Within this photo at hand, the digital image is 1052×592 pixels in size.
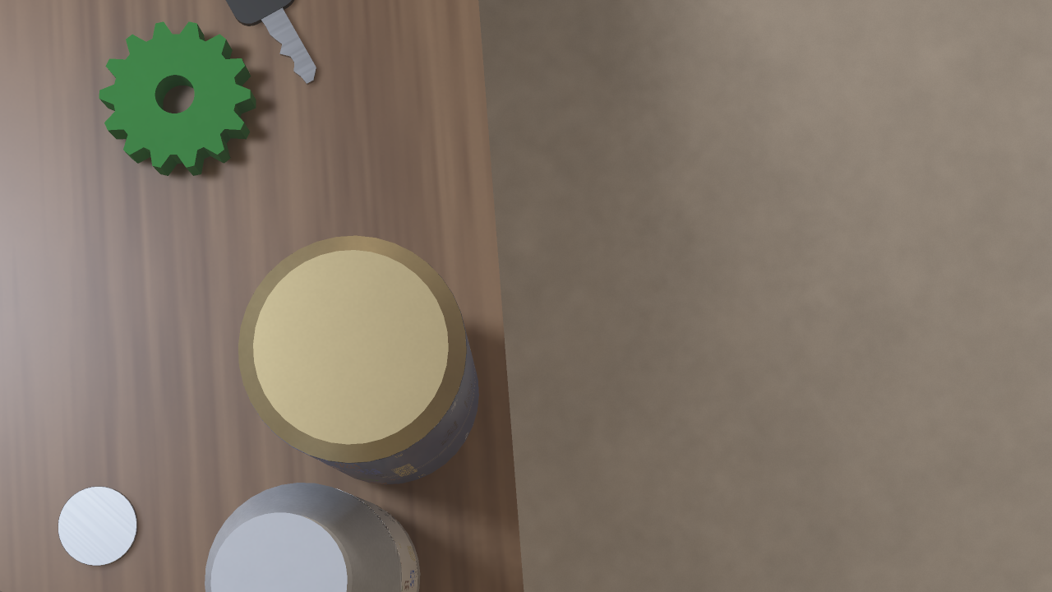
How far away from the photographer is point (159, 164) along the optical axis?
599 millimetres

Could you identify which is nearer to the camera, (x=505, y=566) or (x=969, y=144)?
(x=505, y=566)

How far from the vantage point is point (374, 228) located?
610mm

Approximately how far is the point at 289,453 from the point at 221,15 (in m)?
0.134

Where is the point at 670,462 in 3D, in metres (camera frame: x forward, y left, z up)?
(1.407, -0.099, -0.115)

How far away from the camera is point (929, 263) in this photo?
1.425 m

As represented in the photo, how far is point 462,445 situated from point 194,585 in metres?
0.088

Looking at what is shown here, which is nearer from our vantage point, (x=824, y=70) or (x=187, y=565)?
(x=187, y=565)

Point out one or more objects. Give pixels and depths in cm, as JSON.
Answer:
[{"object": "gear", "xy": [167, 72], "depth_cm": 60.3}]

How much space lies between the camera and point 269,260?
0.609 m

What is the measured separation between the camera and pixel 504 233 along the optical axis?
1.428m

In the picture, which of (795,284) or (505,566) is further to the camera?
(795,284)

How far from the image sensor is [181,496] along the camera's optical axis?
59.9 cm

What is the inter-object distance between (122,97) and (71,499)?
0.119m

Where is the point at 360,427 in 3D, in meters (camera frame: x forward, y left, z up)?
(0.468, 0.038, -0.030)

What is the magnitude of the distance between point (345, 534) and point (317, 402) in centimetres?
3.2

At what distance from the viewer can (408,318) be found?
47.1cm

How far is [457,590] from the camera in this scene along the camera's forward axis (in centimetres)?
59.6
